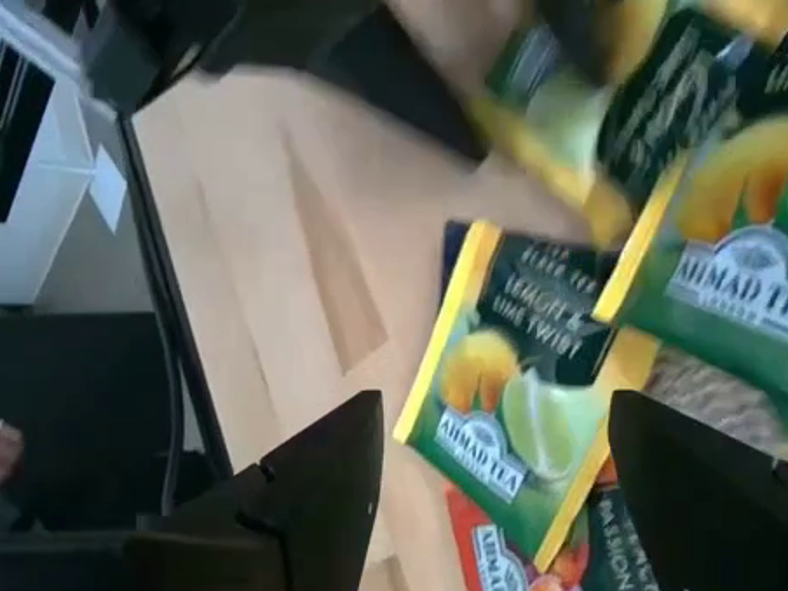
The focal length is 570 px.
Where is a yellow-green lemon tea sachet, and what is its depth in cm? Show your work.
Position in the image: (525, 366)
Endpoints: (483, 507), (577, 247)
Size in pixels = sqrt((577 - 483)^2 + (507 - 247)^2) = 276 px
Physical size ≈ 8.0 cm
Depth = focal length * physical size / size in pixels = 570 * 8.0 / 276 = 16.5 cm
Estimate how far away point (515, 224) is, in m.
0.171
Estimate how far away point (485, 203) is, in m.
0.179
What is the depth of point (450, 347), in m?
0.176
